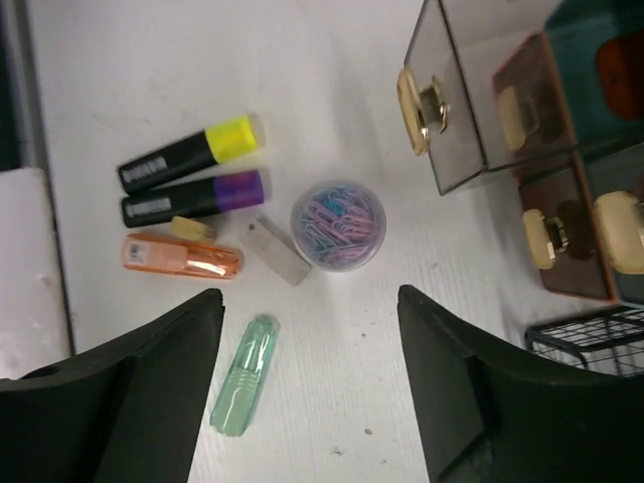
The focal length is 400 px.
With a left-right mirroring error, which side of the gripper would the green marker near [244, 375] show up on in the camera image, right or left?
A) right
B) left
A
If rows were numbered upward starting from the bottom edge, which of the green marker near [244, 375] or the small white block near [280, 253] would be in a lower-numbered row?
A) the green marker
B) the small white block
A
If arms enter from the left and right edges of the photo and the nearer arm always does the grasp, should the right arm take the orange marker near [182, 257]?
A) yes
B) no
B
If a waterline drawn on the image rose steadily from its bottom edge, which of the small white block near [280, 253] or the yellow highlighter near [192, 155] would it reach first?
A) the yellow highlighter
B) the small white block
B
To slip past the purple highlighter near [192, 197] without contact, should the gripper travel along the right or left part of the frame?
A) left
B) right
B
